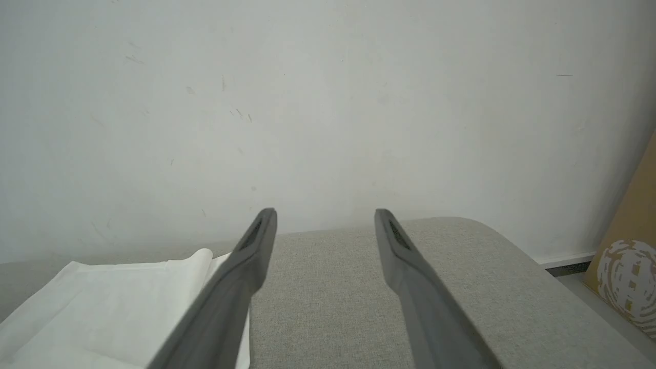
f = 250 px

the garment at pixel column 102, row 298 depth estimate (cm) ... 33.1
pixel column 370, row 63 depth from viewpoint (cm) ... 49.6
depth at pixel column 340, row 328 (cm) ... 26.6
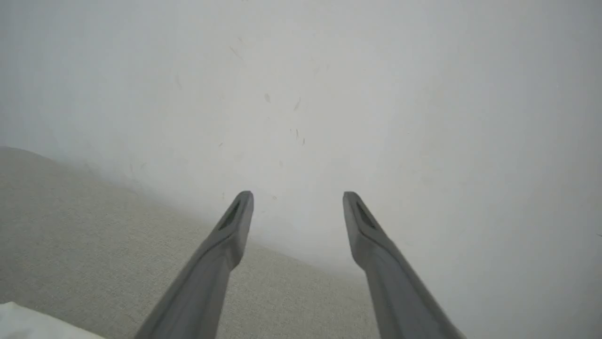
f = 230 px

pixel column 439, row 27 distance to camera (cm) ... 37.1
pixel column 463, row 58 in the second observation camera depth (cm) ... 38.1
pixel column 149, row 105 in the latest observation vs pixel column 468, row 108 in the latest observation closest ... pixel column 468, row 108 in the latest observation
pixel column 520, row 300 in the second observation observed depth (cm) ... 49.3
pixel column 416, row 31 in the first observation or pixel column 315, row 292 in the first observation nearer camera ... pixel column 315, row 292 in the first observation
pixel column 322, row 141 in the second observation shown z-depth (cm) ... 45.7
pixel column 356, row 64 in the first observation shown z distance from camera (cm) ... 49.5
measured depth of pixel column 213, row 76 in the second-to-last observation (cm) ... 48.7
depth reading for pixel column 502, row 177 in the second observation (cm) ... 43.1
